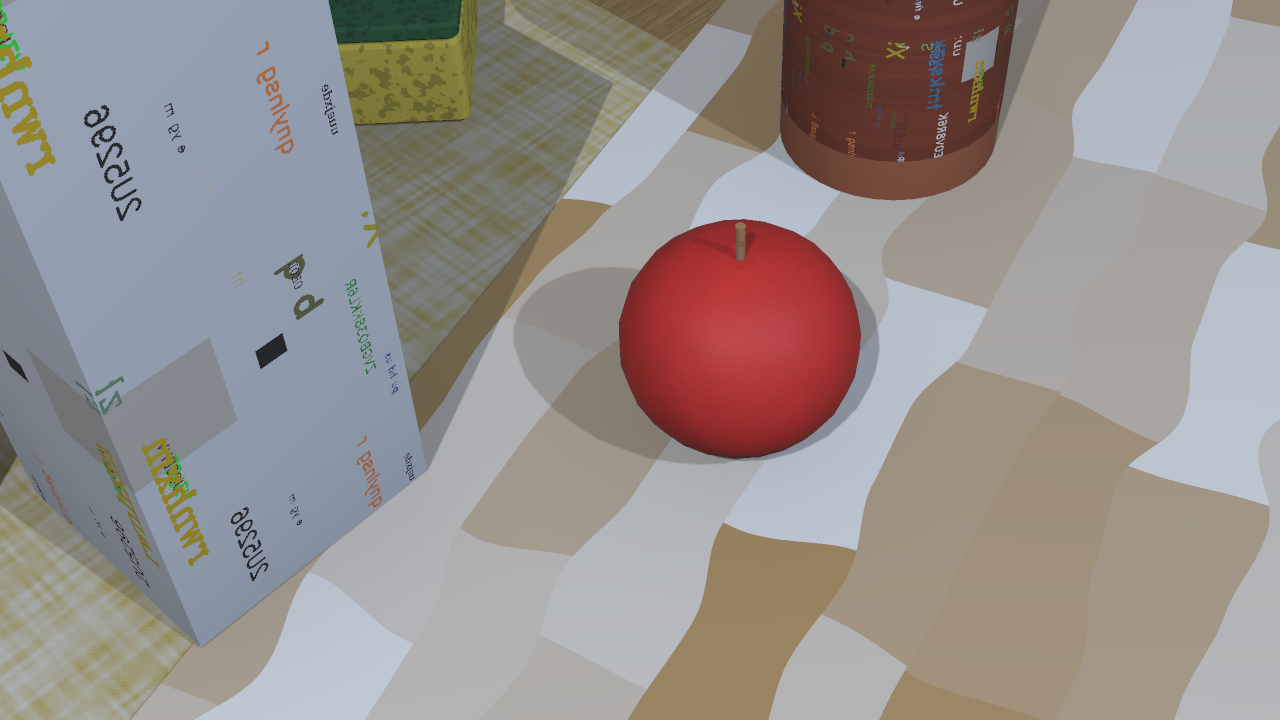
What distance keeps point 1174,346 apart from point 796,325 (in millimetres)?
123

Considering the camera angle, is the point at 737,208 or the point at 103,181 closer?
the point at 103,181

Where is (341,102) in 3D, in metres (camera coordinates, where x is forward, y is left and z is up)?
(0.325, 0.061, 0.052)

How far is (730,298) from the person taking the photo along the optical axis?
376 mm

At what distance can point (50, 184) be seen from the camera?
0.281m

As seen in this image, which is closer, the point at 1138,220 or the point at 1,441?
the point at 1,441

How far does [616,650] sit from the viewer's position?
1.230ft

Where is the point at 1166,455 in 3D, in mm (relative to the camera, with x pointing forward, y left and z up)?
(409, -135, -24)

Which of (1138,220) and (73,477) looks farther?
(1138,220)

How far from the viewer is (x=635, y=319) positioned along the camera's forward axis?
38.9cm

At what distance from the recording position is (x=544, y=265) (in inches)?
18.33

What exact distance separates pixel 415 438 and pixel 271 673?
68mm

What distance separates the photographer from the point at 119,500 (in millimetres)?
350

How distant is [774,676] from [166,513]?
141 millimetres

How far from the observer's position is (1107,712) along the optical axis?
0.359 m

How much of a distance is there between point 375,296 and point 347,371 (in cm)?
1.9

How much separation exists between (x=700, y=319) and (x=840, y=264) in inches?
3.83

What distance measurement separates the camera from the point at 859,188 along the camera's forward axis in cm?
47.9

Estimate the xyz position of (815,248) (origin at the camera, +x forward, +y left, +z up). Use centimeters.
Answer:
(39.6, -4.4, 2.8)

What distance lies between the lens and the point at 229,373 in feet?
1.114

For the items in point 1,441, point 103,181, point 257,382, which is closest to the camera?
point 103,181

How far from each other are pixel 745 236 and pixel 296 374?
109mm

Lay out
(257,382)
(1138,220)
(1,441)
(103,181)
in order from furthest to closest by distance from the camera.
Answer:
1. (1138,220)
2. (1,441)
3. (257,382)
4. (103,181)
